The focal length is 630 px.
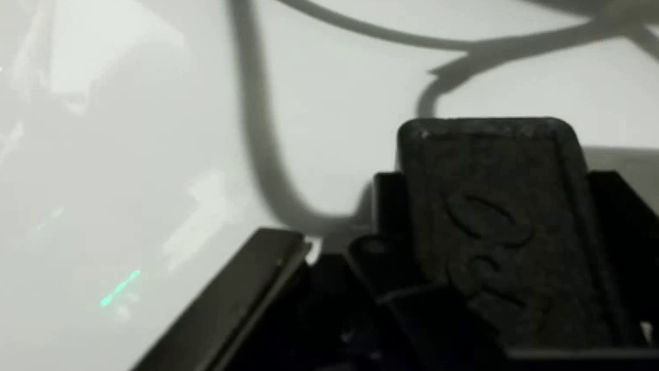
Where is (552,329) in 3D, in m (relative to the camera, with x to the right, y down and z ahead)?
(0.048, 0.031, 0.134)

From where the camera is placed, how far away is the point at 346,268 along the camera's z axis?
0.125 meters

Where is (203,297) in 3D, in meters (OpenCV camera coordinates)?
(-0.021, 0.019, 0.110)

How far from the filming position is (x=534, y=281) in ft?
0.459

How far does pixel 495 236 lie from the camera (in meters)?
0.148

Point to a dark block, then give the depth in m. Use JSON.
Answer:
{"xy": [508, 239], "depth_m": 0.147}

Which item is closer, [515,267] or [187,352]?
[187,352]

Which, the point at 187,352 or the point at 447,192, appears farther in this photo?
the point at 447,192

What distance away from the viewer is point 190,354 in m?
0.097

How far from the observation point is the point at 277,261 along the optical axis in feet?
0.383

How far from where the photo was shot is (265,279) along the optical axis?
4.44 inches

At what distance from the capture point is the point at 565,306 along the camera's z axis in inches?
5.36

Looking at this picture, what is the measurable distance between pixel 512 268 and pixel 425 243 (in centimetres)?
2.1

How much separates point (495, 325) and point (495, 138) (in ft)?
0.170

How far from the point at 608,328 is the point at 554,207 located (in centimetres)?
3.2

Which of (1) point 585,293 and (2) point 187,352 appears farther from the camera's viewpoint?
(1) point 585,293

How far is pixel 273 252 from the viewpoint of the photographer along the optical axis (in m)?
0.120
